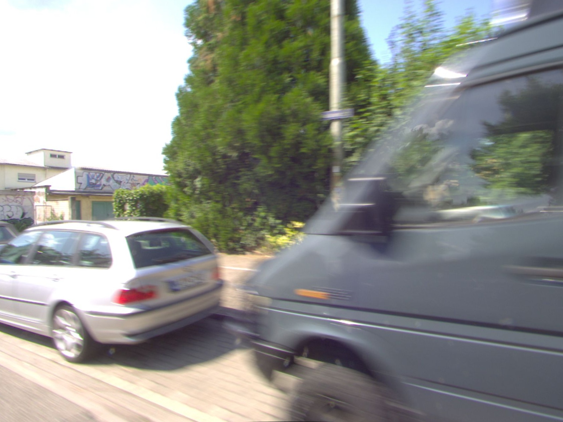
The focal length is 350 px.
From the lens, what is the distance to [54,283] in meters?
3.77

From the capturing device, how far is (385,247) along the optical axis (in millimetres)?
1605

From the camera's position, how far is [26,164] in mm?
46407

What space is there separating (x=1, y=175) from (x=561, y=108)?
55910 mm

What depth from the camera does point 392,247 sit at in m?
1.59

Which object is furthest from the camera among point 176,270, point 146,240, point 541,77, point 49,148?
point 49,148

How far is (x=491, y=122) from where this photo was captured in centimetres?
278

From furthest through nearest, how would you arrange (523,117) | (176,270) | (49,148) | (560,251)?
1. (49,148)
2. (176,270)
3. (523,117)
4. (560,251)

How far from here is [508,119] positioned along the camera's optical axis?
107 inches

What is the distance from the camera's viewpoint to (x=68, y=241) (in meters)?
4.44

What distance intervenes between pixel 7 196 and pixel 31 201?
126 centimetres

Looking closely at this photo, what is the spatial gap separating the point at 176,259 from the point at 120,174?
106 ft

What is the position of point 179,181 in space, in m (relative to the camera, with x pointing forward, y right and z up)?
(12.15, -3.54, 0.99)

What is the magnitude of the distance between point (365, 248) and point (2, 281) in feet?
15.6

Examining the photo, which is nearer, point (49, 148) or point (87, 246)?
point (87, 246)

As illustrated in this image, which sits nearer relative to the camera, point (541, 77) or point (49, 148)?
point (541, 77)

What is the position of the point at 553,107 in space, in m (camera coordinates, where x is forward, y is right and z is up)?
(2.47, 1.97, 0.72)

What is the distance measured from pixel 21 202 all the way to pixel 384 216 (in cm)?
2521

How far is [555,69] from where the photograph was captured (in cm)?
135

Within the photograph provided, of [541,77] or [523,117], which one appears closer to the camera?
[541,77]

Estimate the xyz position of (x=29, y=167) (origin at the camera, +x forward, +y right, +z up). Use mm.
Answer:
(46732, -33366, 5513)

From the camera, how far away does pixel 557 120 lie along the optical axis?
255 centimetres

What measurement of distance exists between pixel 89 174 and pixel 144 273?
31.0 m
